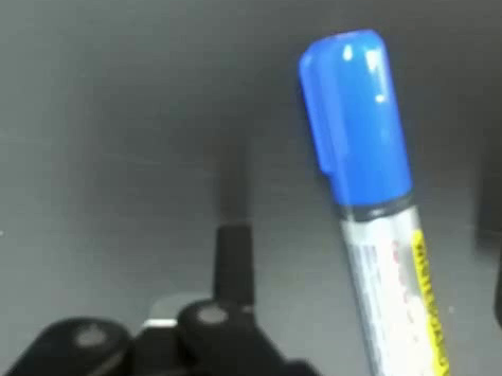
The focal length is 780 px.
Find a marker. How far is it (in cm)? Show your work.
Position in the image: (383, 242)
Edges: (347, 248), (422, 233)
Span in pixels = sqrt((422 - 347)**2 + (248 - 233)**2) = 76 px
True span ~ 1.7 cm
Distance = focal length * true span / span in pixels = 780 * 1.7 / 76 = 17.4 cm
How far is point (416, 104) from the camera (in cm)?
18.1
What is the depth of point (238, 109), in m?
0.183
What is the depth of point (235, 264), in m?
0.144
